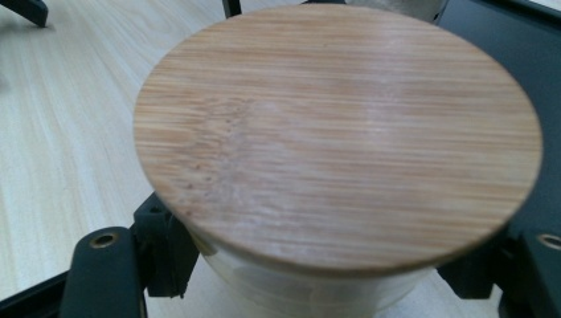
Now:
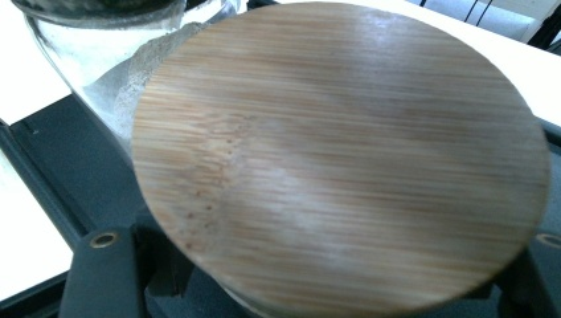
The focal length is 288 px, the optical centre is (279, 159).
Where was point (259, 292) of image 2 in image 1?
moved
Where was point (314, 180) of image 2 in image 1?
moved
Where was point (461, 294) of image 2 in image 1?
on the gripper
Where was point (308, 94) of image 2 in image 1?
moved
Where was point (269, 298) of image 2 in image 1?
moved
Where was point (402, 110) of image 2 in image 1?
moved
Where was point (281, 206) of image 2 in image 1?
moved
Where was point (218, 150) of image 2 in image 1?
moved
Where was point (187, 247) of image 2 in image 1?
on the gripper
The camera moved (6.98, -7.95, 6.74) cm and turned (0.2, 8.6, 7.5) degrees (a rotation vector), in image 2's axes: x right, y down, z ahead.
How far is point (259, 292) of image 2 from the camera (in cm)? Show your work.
Same point in image 1: it moved, so can't triangulate
Depth by eye ~ 3.2 cm
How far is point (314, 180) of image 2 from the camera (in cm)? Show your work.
Same point in image 1: it moved, so can't triangulate
Depth by eye ~ 3.9 cm
